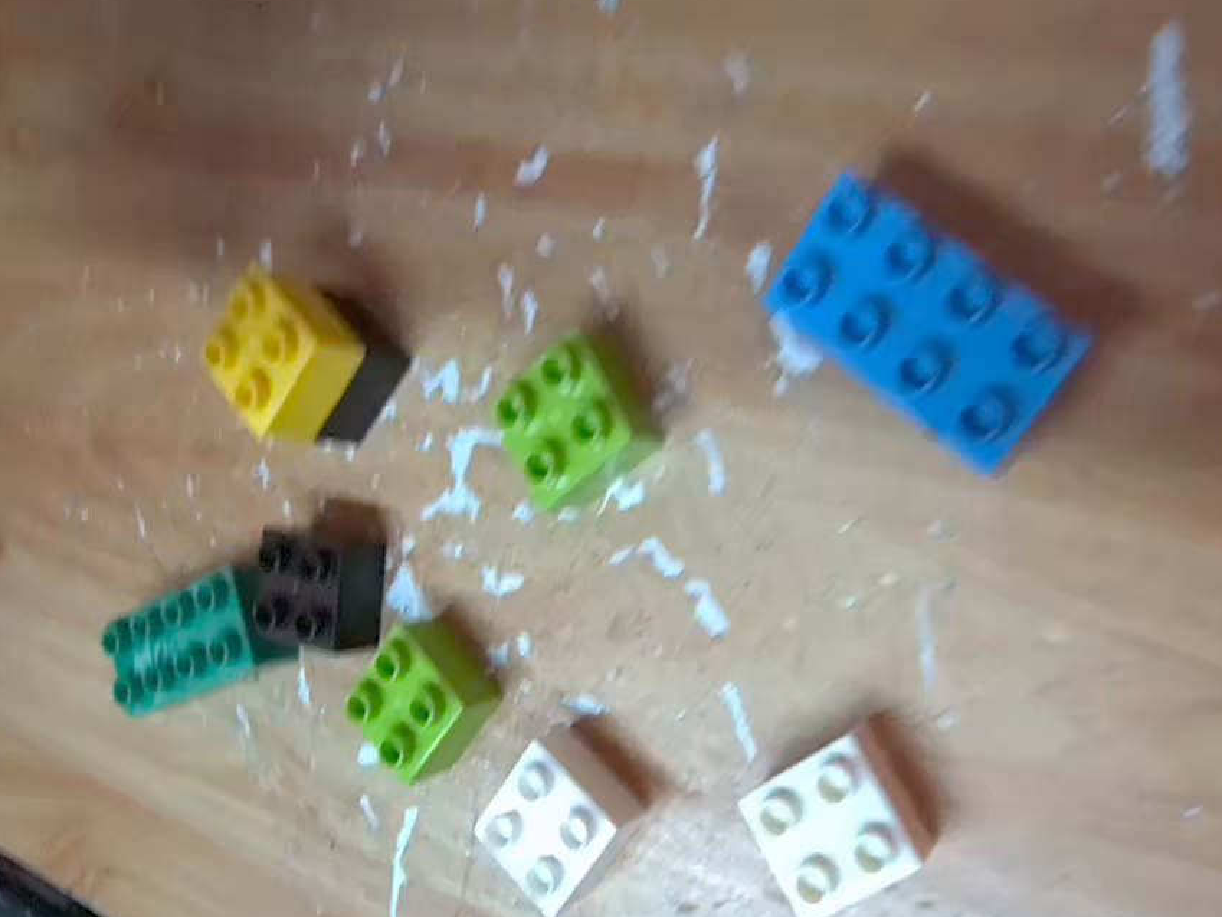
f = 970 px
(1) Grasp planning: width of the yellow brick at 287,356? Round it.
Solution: 4 cm.
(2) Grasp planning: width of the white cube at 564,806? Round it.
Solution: 3 cm.
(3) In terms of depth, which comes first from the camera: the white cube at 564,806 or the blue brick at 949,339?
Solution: The blue brick.
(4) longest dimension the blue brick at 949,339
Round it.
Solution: 6 cm.
